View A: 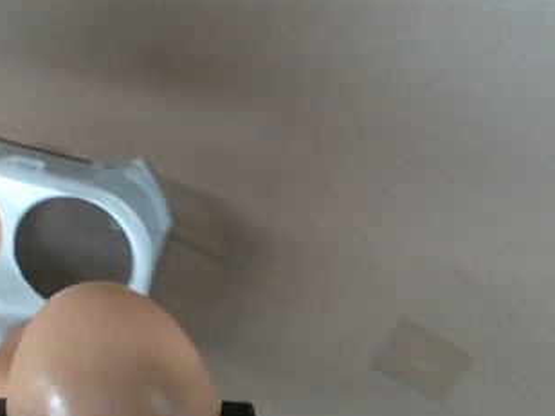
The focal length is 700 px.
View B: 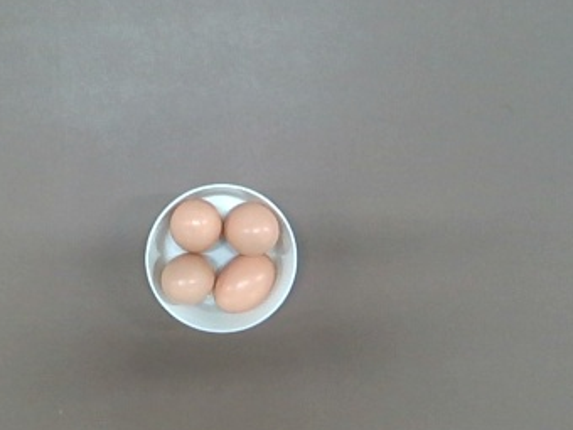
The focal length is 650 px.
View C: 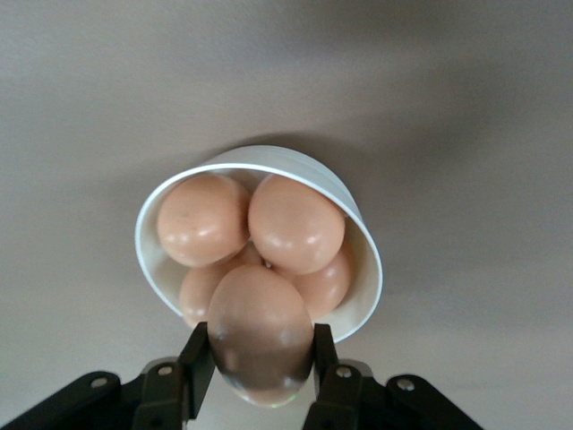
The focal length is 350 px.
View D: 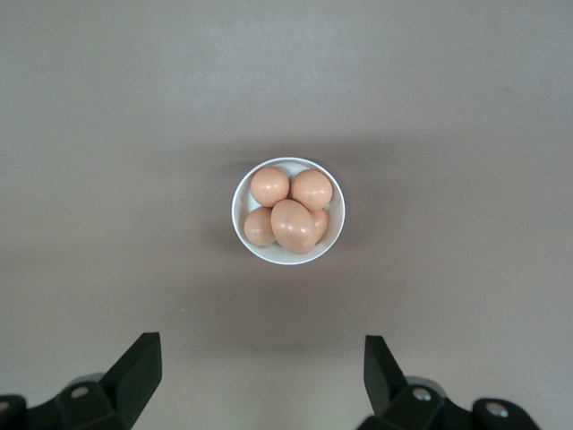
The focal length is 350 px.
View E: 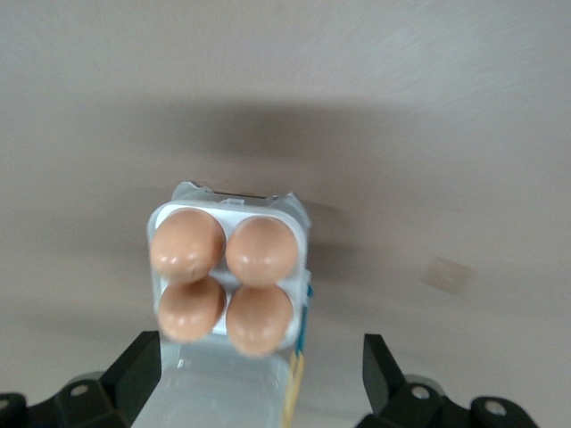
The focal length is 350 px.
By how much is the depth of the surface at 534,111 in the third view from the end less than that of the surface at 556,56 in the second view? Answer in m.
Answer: 0.428 metres
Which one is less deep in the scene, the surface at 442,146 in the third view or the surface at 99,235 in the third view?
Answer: the surface at 442,146 in the third view
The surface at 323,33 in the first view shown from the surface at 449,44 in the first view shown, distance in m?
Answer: approximately 0.038 metres
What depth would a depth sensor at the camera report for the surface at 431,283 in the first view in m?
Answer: approximately 0.249 metres
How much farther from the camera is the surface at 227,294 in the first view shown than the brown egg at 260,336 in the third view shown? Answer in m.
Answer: 0.126 metres
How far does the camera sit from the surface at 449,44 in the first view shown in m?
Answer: approximately 0.222 metres
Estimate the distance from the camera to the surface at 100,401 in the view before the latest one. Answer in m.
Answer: approximately 0.104 metres
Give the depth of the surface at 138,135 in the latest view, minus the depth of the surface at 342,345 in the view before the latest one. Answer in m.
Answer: -0.234 metres
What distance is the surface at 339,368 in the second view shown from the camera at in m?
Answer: approximately 0.584 metres
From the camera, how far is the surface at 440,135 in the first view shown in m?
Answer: approximately 0.231 metres
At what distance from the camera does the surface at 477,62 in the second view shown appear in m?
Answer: approximately 0.566 metres
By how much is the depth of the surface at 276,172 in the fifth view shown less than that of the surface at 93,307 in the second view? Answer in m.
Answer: 0.316 metres
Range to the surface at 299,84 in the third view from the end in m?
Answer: approximately 0.155 metres
